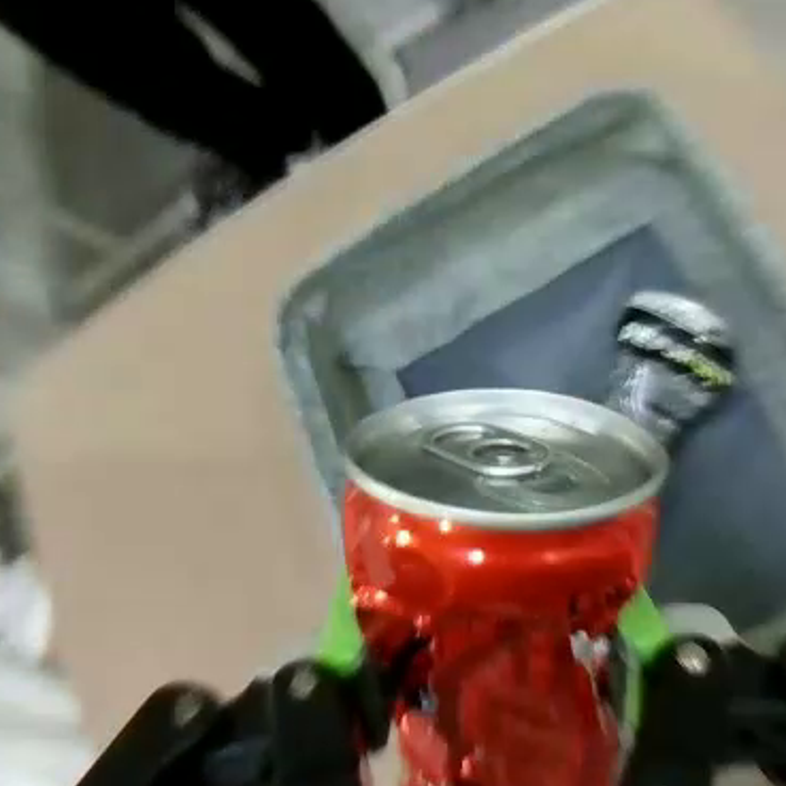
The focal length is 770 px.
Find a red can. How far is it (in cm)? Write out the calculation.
Position in the image: (450, 578)
Edges: (358, 615), (616, 615)
Size in the image = 616 - 358 = 258 px
Physical size ≈ 4.1 cm
Distance from the camera = focal length * physical size / size in the image = 770 * 4.1 / 258 = 12.2 cm
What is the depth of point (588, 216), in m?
0.383
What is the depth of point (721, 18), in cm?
40.5
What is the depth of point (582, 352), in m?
0.382
